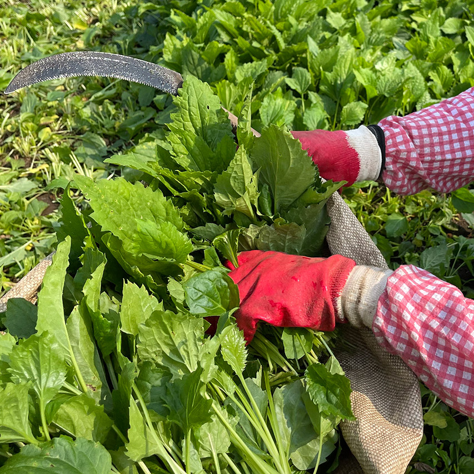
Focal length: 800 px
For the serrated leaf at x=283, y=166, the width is 6.4 centimetres.
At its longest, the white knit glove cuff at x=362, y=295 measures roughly 7.3 centimetres.
